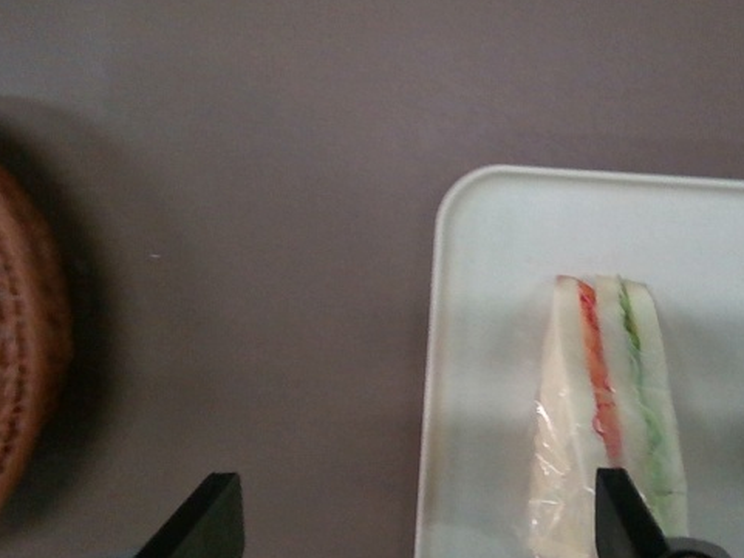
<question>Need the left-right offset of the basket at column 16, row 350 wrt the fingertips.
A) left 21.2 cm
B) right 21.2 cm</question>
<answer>A</answer>
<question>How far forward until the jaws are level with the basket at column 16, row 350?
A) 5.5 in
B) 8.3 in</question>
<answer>A</answer>
